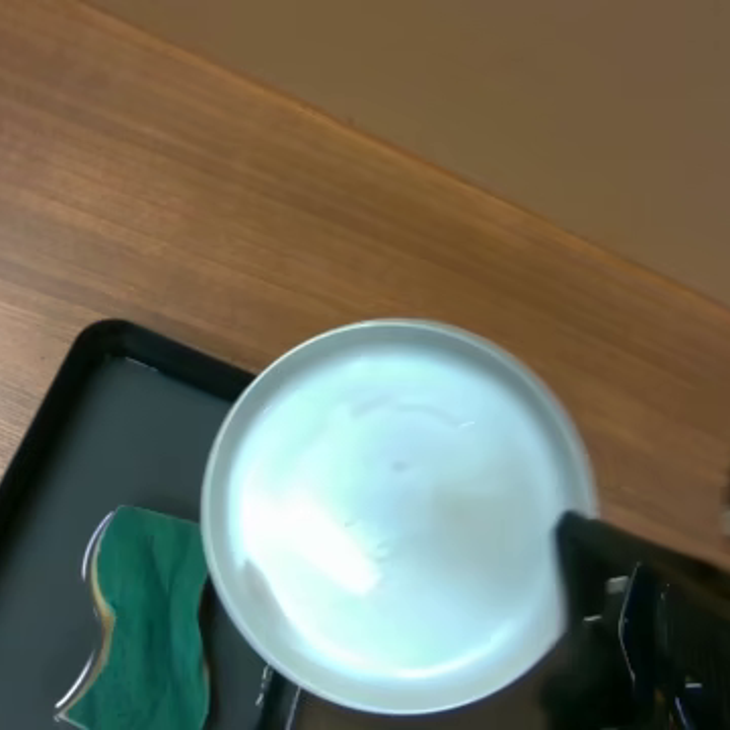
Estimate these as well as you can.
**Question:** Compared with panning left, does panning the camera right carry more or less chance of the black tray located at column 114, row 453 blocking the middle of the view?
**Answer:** Less

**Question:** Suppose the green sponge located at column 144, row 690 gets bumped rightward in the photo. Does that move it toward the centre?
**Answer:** Yes

